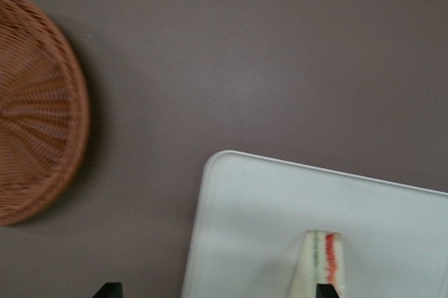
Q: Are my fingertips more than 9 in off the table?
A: Yes
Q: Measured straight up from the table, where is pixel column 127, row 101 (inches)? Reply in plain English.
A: It's 0.0 in up.
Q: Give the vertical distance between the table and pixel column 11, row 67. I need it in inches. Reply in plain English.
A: It's 0.6 in up.
